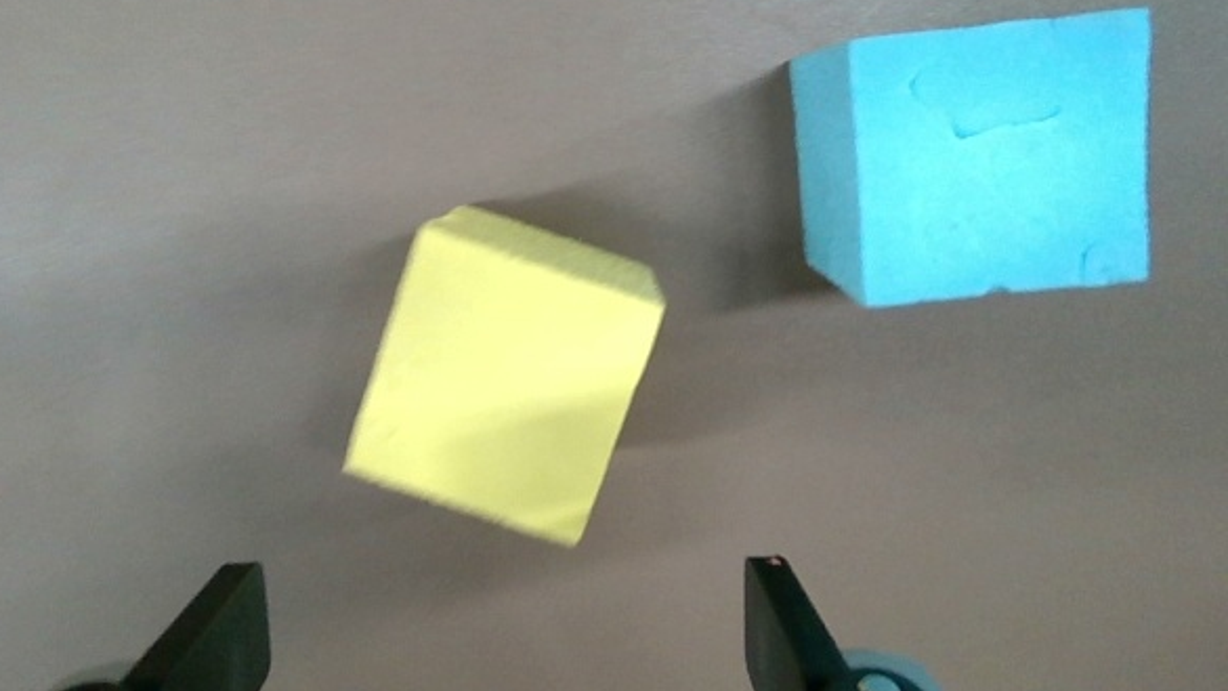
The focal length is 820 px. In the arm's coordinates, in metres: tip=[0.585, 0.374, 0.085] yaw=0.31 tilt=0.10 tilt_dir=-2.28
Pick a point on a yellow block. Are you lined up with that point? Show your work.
Yellow block: at (521, 328)
Spot straight below the gripper: (526, 502)
Gap right in the image ≈ 0.000 m
Gap up in the image ≈ 0.042 m
Image right, in the arm's axes = (cos(yaw), sin(yaw)) = (cos(0.31), sin(0.31)) = (0.952, 0.305)
Image up, in the arm's axes = (-sin(yaw), cos(yaw)) = (-0.305, 0.952)
Move = gap right × image right + gap up × image up = 0.000 × (0.952, 0.305) + 0.042 × (-0.305, 0.952) = (-0.013, 0.040) m
New position = tip + move = (0.585, 0.374) + (-0.013, 0.040) = (0.572, 0.414) m
Length of the move = √((-0.013)² + 0.040²) = 0.042 m
Lined up (within 0.02 m)? 0.042 ≥ 0.02, so no
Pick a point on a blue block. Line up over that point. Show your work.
Blue block: at (972, 160)
Spot straight below the gripper: (526, 502)
Gap right in the image ≈ 0.099 m
Gap up in the image ≈ 0.080 m
Image right, in the arm's axes = (cos(yaw), sin(yaw)) = (cos(0.31), sin(0.31)) = (0.952, 0.305)
Image up, in the arm's axes = (-sin(yaw), cos(yaw)) = (-0.305, 0.952)
Move = gap right × image right + gap up × image up = 0.099 × (0.952, 0.305) + 0.080 × (-0.305, 0.952) = (0.070, 0.106) m
New position = tip + move = (0.585, 0.374) + (0.070, 0.106) = (0.655, 0.480) m
Length of the move = √(0.070² + 0.106²) = 0.127 m
Lined up to begin with (within 0.02 m)? 0.127 ≥ 0.02, so no
